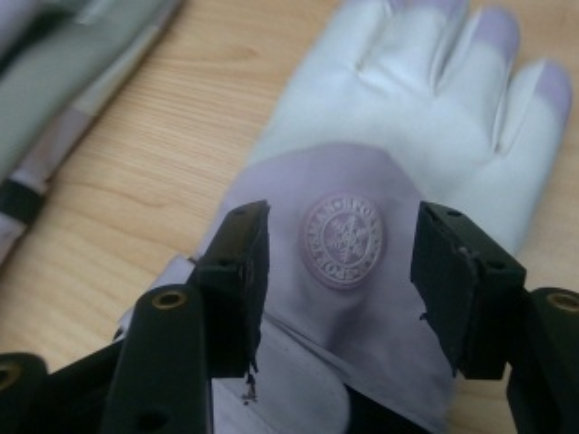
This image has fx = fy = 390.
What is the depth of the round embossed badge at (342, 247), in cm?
15.4
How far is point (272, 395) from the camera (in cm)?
12.2
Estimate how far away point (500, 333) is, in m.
0.073
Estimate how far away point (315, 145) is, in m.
0.169
